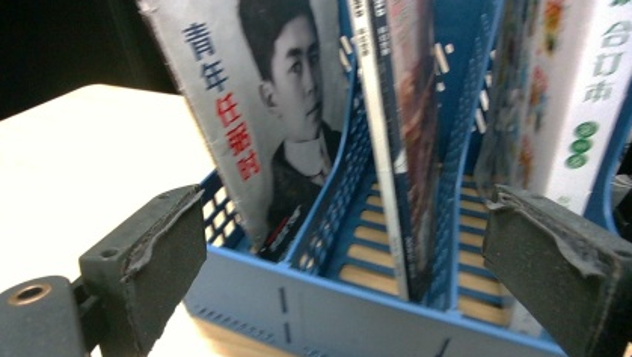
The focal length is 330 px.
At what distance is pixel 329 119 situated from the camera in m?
0.32

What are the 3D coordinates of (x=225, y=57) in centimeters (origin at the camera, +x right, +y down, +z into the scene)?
(-5.3, -7.0, 19.0)

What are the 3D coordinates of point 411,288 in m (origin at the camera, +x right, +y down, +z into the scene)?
(0.063, 0.073, 0.218)

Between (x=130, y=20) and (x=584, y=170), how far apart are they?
1687mm

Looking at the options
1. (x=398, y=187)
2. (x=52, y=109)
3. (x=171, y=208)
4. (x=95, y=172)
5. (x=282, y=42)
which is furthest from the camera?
(x=52, y=109)

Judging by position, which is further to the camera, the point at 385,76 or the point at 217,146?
the point at 217,146

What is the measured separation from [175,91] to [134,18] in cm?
37.6

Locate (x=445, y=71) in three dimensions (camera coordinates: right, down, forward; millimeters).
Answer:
(128, -105, 320)

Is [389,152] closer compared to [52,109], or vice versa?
[389,152]

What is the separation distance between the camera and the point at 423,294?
0.791 ft

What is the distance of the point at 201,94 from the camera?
6.97 inches

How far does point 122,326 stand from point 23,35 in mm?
1722

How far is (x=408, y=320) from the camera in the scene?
14.7 centimetres

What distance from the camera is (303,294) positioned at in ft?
0.55

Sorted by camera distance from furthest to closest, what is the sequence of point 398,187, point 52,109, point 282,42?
1. point 52,109
2. point 282,42
3. point 398,187

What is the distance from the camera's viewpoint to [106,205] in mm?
342

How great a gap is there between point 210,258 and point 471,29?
0.29 m

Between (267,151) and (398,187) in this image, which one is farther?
(267,151)

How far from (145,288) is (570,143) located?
6.12 inches

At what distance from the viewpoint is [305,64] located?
0.896 ft

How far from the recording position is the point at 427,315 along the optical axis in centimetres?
14.0

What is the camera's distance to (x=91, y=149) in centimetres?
43.2

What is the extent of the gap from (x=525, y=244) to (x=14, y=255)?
0.39 m
